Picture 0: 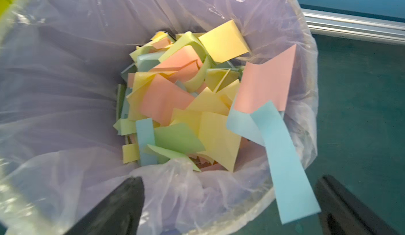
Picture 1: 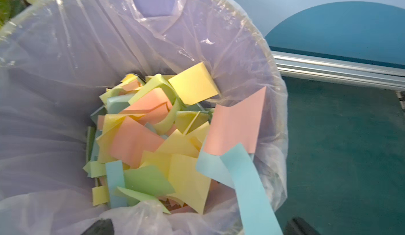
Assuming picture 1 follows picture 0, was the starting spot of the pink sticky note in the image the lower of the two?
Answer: no
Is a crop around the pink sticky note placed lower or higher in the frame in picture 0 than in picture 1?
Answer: higher
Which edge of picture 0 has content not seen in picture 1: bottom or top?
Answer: bottom
